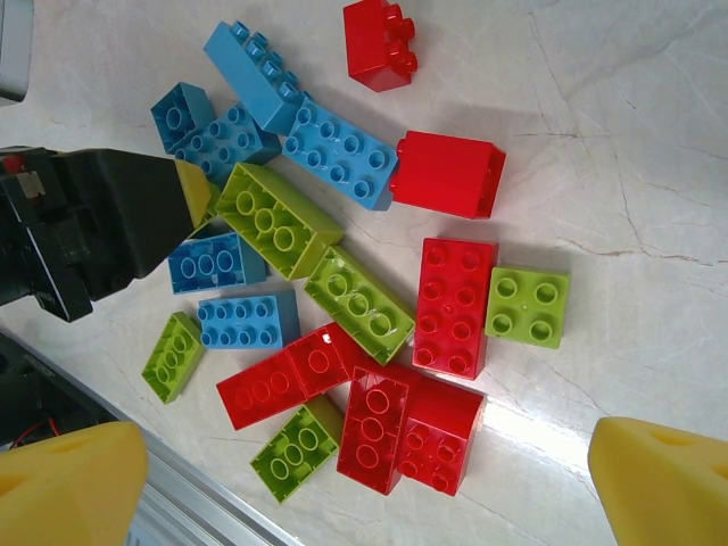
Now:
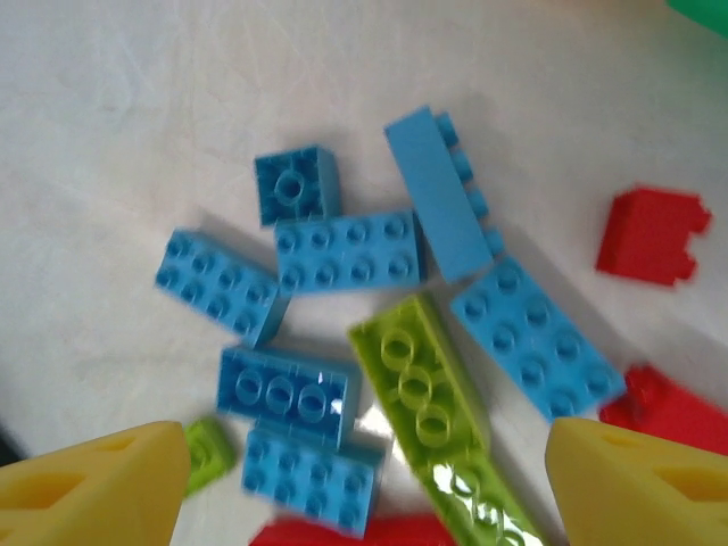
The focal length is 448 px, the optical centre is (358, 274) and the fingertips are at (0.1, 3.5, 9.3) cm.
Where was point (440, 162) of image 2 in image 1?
[240, 55]
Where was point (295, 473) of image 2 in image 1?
[228, 320]
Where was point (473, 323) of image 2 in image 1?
[295, 156]
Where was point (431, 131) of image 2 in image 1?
[229, 38]
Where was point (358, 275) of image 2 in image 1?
[223, 157]
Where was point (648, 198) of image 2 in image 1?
[350, 13]
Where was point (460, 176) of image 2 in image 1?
[253, 60]
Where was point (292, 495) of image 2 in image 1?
[232, 337]
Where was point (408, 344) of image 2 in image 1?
[250, 197]
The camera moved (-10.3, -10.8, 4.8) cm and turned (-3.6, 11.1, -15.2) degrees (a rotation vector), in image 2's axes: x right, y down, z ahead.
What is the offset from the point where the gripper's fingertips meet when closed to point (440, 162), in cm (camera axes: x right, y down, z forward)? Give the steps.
Same point in image 1: (240, 55)
Lens distortion: small
Without the rotation = (240, 55) rotated by (3.6, -11.1, 15.2) degrees = (210, -34)
Disparity in x = 210 - 440 = -230 px
Pixels from centre = 210 - 358 = -148 px
Depth = (focal length * move right - pixels from centre * move ahead) / disparity = (448 * (-10.3) - (-148) * 4.8) / (-230) = (-4614.4 - (-710.4)) / (-230) = -3904 / (-230) = 17.0 cm
Right of the camera = (x - centre x) * depth / focal length = (440 - 358) * 17.0 / 448 = 3.1 cm
Down from the camera = (y - centre y) * depth / focal length = (162 - 274) * 17.0 / 448 = -4.2 cm
From the fingertips = (right, down, depth) - fingertips = (3.1, -4.2, 17.0) - (0.1, 3.5, 9.3) = (3.0, -7.7, 7.7) cm
Would the fingertips close on that exact spot? no
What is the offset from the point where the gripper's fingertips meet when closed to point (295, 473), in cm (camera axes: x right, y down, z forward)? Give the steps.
Same point in image 1: (228, 320)
Lens distortion: small
Without the rotation = (228, 320) rotated by (3.6, -11.1, 15.2) degrees = (124, 244)
Disparity in y = 244 - 473 = -229 px
Pixels from centre = 244 - 274 = -30 px
Depth = (focal length * move down - pixels from centre * move ahead) / disparity = (448 * (-10.8) - (-30) * 4.8) / (-229) = (-4838.4 - (-144)) / (-229) = -4694.4 / (-229) = 20.5 cm
Right of the camera = (x - centre x) * depth / focal length = (295 - 358) * 20.5 / 448 = -2.9 cm
Down from the camera = (y - centre y) * depth / focal length = (473 - 274) * 20.5 / 448 = 9.1 cm
From the fingertips = (right, down, depth) - fingertips = (-2.9, 9.1, 20.5) - (0.1, 3.5, 9.3) = (-3.0, 5.6, 11.2) cm
Would the fingertips close on that exact spot? no
